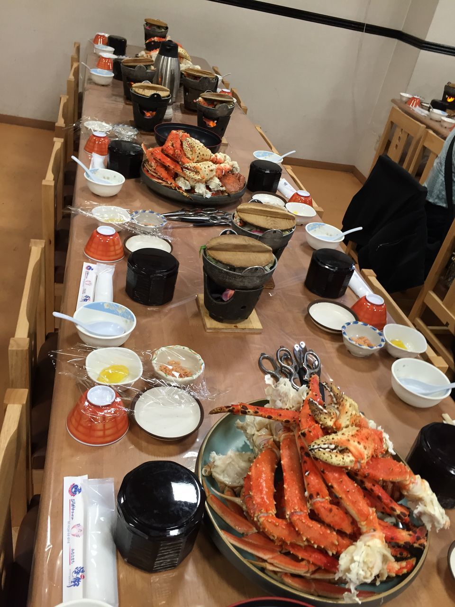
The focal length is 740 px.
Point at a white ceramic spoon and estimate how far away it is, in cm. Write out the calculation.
Location: (95, 326)
Endpoints: (52, 313), (123, 333)
Apparent size = √((123 - 52)² + (333 - 313)²) = 74 px
True size ≈ 14.9 cm
Distance = focal length × true size / apparent size = 740 × 14.9 / 74 = 149.0 cm
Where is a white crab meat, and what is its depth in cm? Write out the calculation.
Location: (364, 562)
Endpoints: (343, 597), (383, 536)
Apparent size = √((383 - 343)² + (597 - 536)²) = 73 px
True size ≈ 10.5 cm
Distance = focal length × true size / apparent size = 740 × 10.5 / 73 = 106.4 cm
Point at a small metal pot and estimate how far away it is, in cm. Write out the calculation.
Location: (238, 277)
Endpoints: (205, 271), (270, 277)
Apparent size = √((270 - 205)² + (277 - 271)²) = 65 px
True size ≈ 13.3 cm
Distance = focal length × true size / apparent size = 740 × 13.3 / 65 = 151.4 cm
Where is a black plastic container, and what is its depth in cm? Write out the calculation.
Location: (158, 515)
Endpoints: (145, 570), (170, 462)
Apparent size = √((170 - 145)² + (570 - 462)²) = 111 px
True size ≈ 16.5 cm
Distance = focal length × true size / apparent size = 740 × 16.5 / 111 = 110.0 cm
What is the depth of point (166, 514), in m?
1.09
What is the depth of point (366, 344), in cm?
160.4
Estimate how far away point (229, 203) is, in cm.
212.7
